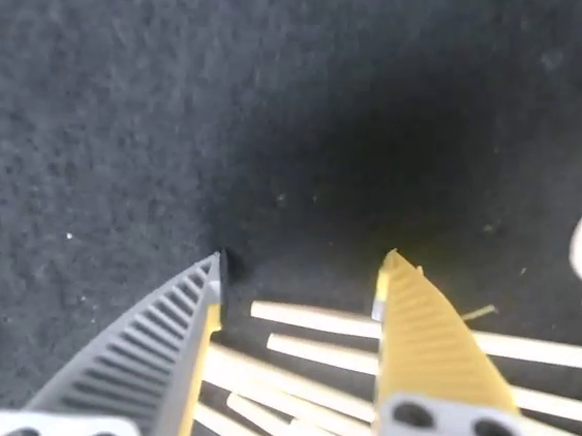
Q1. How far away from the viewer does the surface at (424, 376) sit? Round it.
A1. Around 9 cm.

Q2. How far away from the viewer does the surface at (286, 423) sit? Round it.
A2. Around 16 cm.

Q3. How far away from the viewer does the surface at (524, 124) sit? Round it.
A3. Around 11 cm.

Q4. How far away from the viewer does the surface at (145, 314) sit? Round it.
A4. Around 10 cm.

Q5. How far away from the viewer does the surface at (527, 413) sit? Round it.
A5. Around 15 cm.

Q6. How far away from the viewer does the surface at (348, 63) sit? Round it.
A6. Around 11 cm.

